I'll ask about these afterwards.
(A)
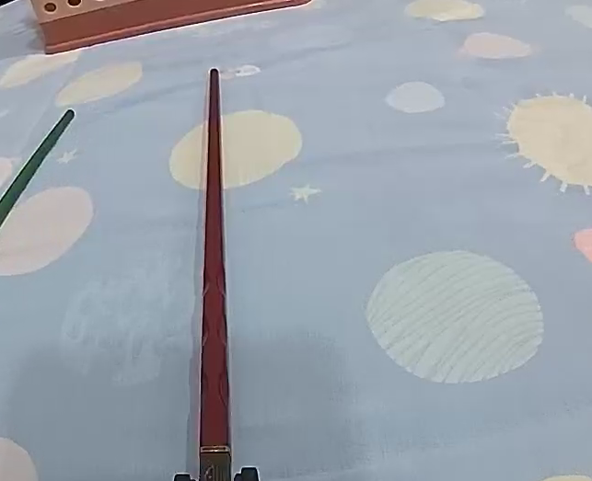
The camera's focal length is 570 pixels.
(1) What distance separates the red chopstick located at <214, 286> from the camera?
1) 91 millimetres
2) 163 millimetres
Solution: 2
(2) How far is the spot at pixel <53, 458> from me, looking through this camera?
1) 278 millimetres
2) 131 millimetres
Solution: 2
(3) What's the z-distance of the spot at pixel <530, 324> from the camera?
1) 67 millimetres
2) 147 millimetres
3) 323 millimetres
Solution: 2
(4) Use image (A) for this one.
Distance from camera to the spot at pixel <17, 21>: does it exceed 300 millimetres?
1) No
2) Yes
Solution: 2
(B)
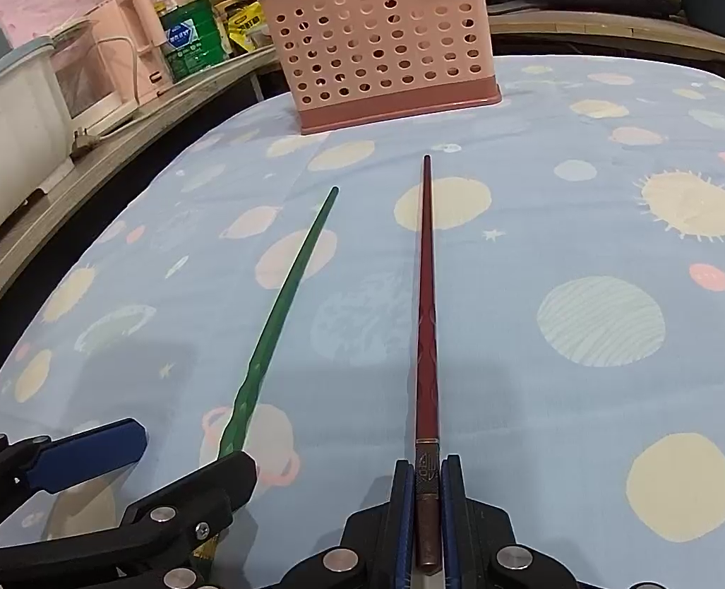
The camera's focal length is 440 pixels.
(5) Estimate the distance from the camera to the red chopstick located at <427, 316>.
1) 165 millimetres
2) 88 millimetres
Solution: 1
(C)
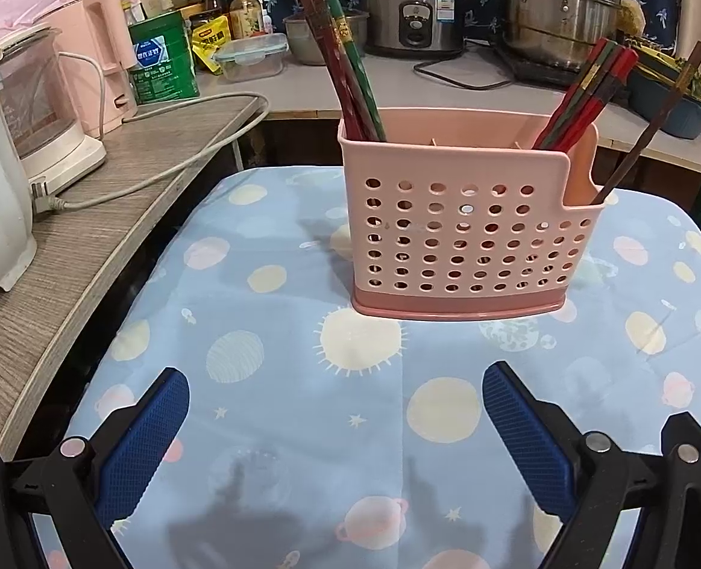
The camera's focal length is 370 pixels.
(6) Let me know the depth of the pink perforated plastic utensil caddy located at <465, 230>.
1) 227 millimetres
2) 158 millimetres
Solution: 1
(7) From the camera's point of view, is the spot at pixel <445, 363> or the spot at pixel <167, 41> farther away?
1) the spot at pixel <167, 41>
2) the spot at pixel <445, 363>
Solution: 1
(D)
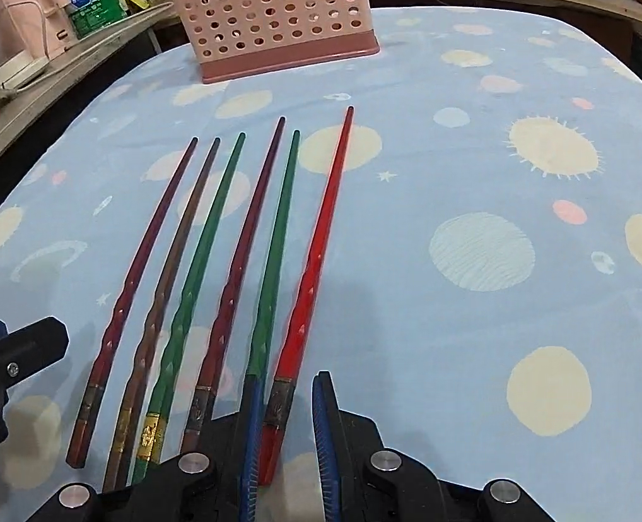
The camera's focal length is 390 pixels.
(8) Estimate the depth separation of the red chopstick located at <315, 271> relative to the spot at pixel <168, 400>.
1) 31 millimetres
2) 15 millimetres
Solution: 1
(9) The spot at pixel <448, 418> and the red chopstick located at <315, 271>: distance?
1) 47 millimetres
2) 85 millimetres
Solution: 2
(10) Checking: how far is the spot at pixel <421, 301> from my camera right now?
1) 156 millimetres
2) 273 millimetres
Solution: 1
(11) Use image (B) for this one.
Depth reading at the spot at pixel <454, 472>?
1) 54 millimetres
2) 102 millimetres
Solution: 2
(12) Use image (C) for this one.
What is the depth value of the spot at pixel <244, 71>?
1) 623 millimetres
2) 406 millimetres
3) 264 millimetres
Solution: 1
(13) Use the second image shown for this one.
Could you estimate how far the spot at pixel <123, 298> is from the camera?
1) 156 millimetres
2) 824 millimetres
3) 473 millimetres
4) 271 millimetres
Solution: 4
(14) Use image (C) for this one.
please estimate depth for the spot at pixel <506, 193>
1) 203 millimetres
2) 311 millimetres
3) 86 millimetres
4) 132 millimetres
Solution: 1
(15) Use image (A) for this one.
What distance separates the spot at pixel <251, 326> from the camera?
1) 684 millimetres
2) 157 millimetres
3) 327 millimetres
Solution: 2
